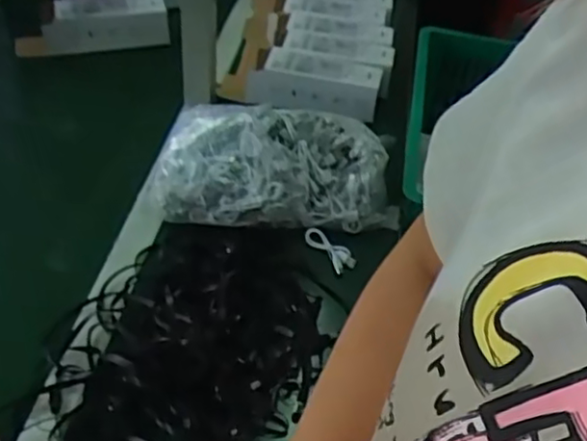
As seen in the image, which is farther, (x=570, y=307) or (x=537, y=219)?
(x=537, y=219)

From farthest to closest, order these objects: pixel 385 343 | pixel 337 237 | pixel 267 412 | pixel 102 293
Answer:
1. pixel 337 237
2. pixel 102 293
3. pixel 267 412
4. pixel 385 343

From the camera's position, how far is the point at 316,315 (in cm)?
73.7

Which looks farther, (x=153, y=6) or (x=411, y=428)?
(x=153, y=6)

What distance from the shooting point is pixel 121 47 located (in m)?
1.150

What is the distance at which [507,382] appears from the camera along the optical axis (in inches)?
7.48

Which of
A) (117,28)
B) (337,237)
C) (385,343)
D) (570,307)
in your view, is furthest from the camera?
(117,28)

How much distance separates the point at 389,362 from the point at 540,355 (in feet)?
0.715

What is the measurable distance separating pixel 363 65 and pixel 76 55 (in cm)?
51.1

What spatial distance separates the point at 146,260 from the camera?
76.1 cm

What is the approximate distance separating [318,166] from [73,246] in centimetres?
32.1

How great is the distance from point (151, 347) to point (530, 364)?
1.685 feet

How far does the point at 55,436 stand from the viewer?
0.595 metres

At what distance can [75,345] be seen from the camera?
678 mm

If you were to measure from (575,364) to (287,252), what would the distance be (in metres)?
0.622

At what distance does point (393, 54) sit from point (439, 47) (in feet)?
0.357

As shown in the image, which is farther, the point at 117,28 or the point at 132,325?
the point at 117,28

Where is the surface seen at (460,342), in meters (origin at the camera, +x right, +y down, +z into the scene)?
(0.053, 0.039, 0.207)

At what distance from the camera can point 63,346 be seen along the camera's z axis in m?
0.672

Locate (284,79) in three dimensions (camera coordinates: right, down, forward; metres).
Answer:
(-0.014, -0.213, 0.987)

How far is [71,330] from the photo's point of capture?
26.81 inches

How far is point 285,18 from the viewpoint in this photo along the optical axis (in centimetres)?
109.9

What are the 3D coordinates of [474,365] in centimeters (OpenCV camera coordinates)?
(5.5, 4.4, 19.8)
